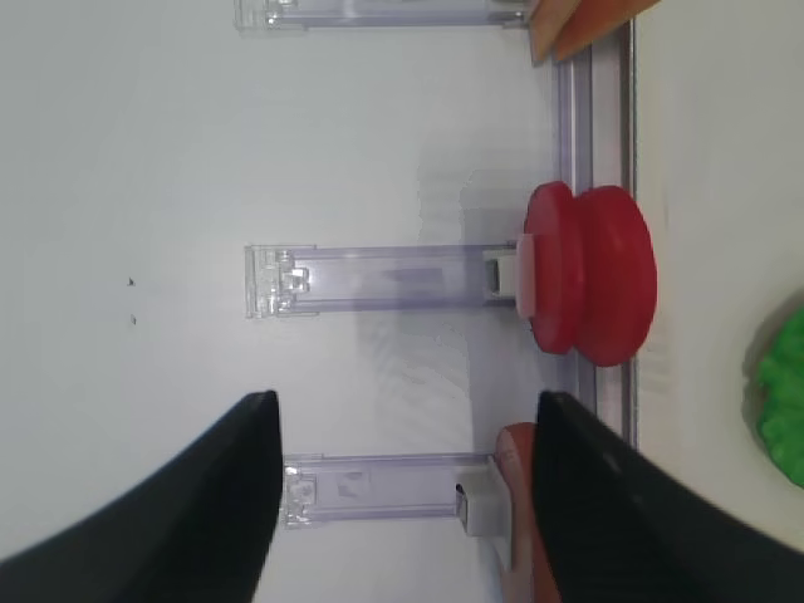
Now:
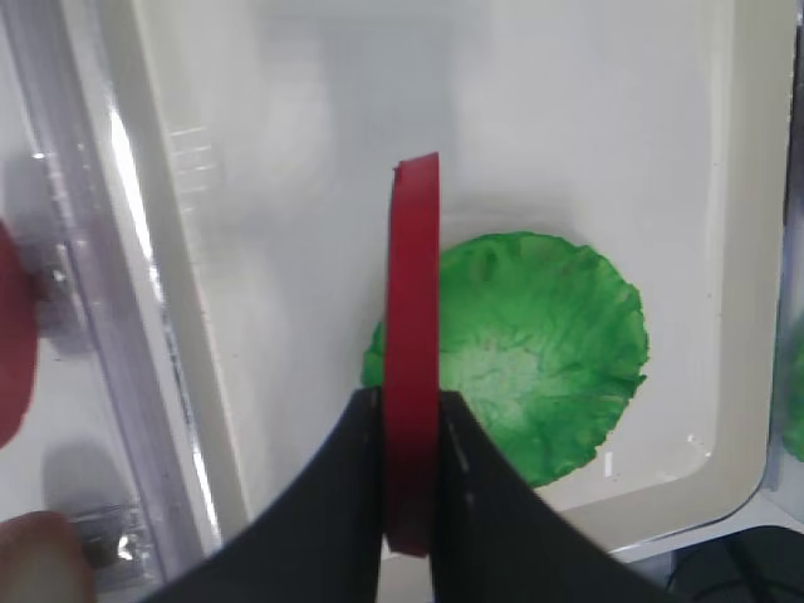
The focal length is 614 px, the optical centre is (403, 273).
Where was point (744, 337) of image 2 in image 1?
out of view
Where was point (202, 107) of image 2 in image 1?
[664, 170]
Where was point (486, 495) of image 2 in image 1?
on the gripper
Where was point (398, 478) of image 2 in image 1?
moved
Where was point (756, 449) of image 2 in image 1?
out of view
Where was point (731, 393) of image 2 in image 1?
out of view
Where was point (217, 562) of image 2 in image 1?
on the gripper
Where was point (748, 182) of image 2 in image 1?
out of view
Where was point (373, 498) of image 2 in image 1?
on the gripper
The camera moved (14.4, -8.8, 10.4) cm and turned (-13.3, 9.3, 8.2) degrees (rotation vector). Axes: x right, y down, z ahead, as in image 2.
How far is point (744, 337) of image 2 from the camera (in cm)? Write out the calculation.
Same point in image 1: out of view, so can't triangulate
Depth ≈ 28.7 cm
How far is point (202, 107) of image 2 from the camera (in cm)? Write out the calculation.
Same point in image 1: (664, 170)
Lens distortion: small
Without the rotation = (664, 170) rotated by (13.3, -9.3, -8.2) degrees = (540, -6)
Disparity in x = 540 - 202 = 338 px
Pixels from centre = 540 - 403 = 137 px
Depth = (focal length · move right - pixels from centre · move ahead) / disparity = (614 · 14.4 - 137 · 10.4) / 338 = (8841.6 - 1424.8) / 338 = 7416.8 / 338 = 21.9 cm
